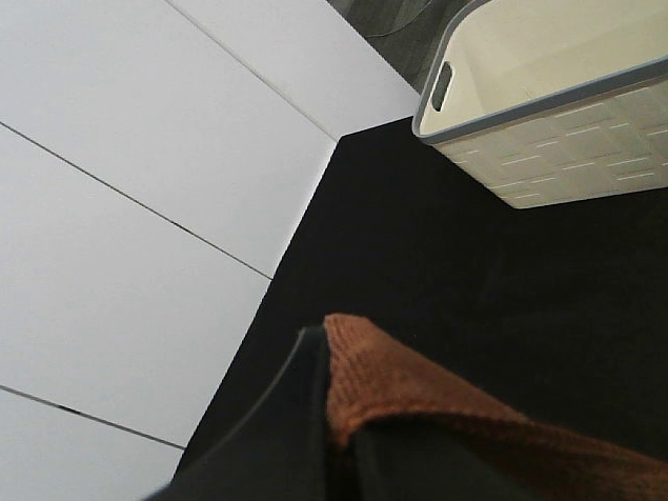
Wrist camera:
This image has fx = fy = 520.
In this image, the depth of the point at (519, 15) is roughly 0.77 meters.
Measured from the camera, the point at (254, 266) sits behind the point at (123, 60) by 0.17 meters.
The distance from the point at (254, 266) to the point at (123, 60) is 0.52 meters.
